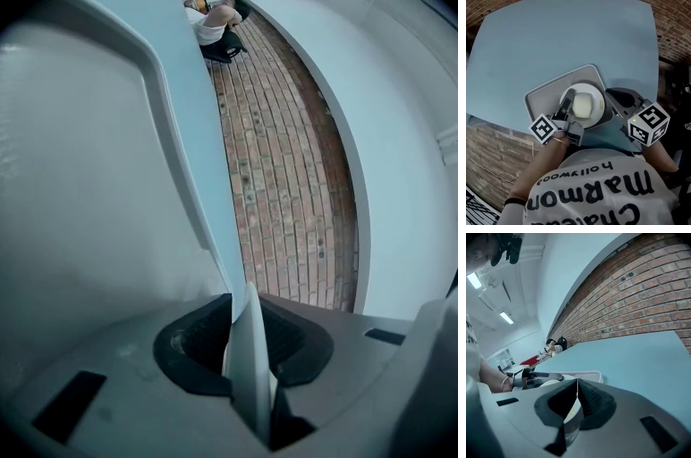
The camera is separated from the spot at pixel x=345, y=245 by 0.617 metres.
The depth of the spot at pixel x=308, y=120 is 0.588 metres.
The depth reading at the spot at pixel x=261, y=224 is 0.678 metres.
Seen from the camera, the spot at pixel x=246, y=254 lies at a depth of 0.699 metres.
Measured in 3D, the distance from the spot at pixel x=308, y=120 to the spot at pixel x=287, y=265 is 0.861 metres.
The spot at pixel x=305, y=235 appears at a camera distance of 0.650 metres.
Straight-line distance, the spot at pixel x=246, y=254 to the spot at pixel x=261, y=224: 0.177 metres.
